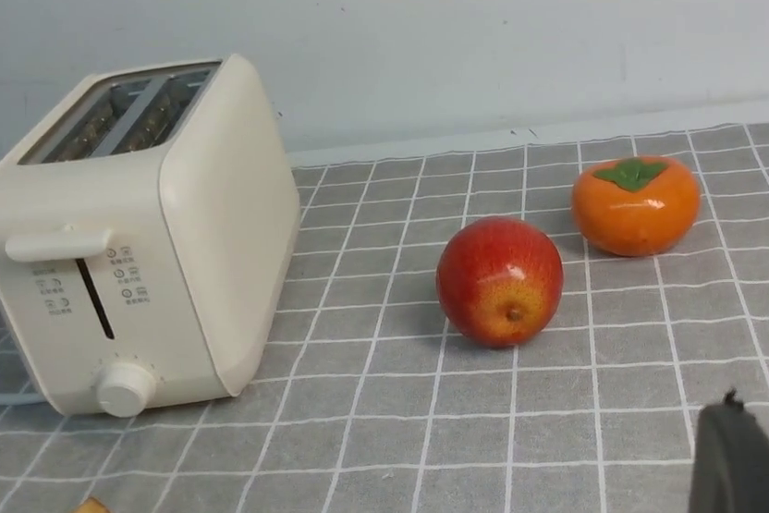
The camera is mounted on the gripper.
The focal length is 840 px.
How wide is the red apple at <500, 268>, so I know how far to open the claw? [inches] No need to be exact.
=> 3 in
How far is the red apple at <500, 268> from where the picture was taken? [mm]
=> 501 mm
